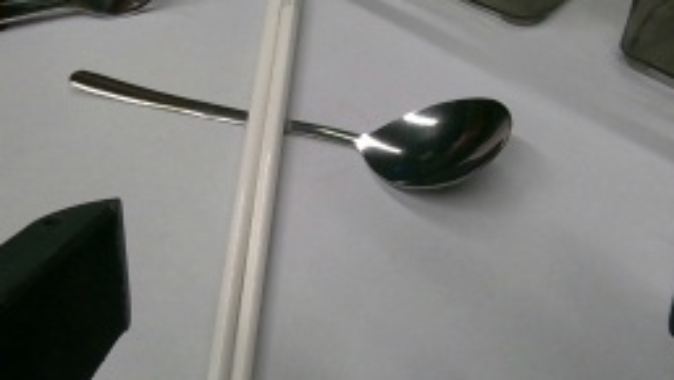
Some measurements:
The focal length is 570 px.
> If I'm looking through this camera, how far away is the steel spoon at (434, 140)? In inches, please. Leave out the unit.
6.7
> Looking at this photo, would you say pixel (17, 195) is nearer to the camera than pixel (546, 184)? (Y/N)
N.
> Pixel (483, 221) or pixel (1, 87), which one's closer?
pixel (483, 221)
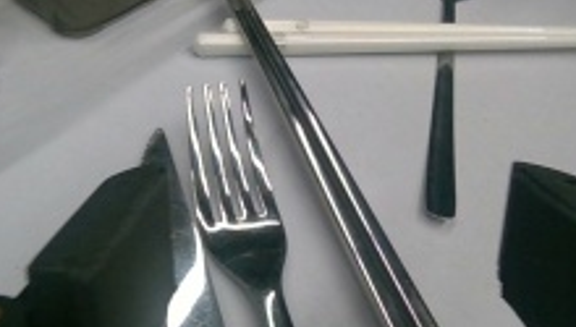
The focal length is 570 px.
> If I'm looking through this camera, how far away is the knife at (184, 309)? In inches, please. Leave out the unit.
5.8
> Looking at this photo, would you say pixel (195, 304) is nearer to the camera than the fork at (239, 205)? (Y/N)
Y.
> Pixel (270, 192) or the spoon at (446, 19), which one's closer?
pixel (270, 192)
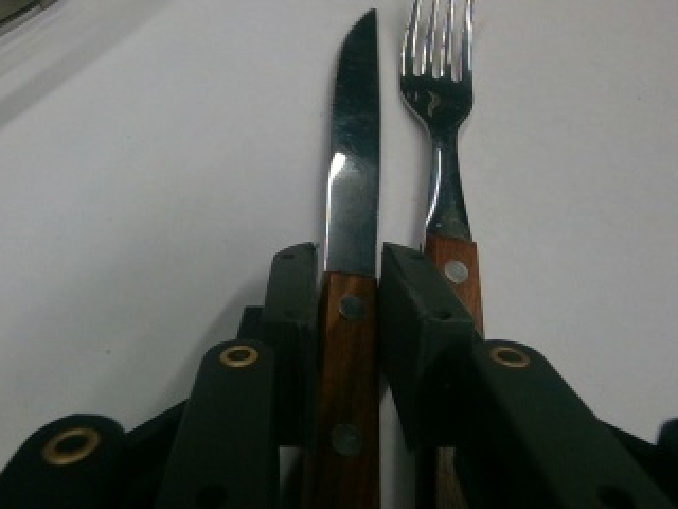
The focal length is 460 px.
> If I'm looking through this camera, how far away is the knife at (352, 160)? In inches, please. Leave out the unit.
4.7
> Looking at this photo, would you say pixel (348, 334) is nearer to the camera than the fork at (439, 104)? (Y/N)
Y.
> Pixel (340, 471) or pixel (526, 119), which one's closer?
pixel (340, 471)
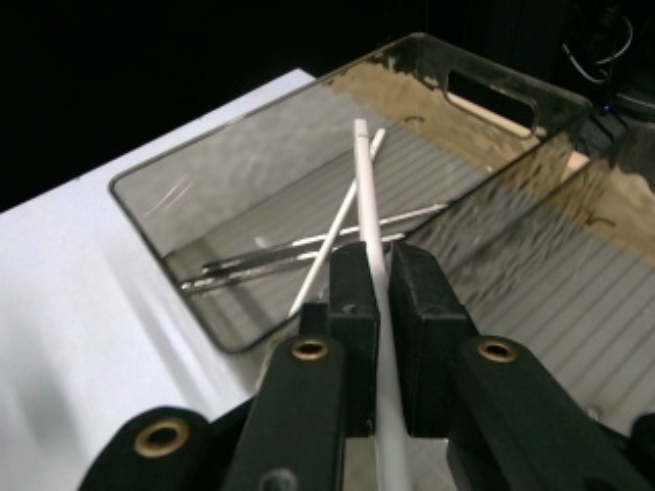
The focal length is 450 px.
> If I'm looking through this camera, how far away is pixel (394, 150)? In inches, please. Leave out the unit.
14.7
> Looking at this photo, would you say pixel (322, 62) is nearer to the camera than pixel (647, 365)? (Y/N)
N.
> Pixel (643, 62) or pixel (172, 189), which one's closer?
pixel (172, 189)
